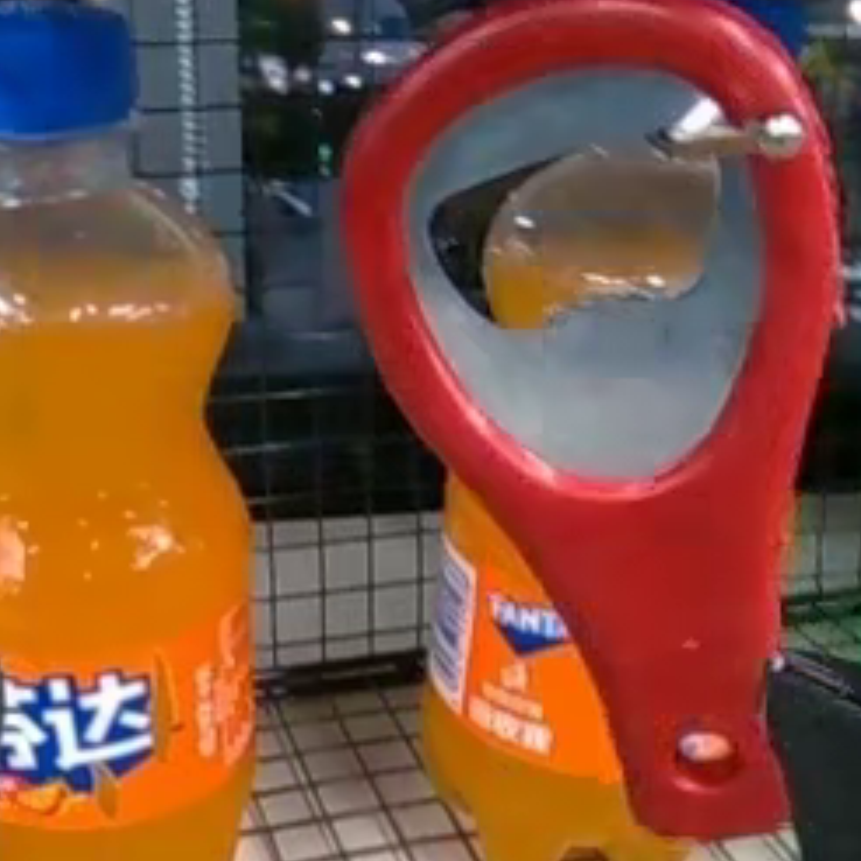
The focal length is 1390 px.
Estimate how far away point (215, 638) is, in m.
0.242
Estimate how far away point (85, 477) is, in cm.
22.3
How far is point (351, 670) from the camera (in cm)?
34.5
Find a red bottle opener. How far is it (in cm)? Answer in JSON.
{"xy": [624, 442], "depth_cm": 13.1}
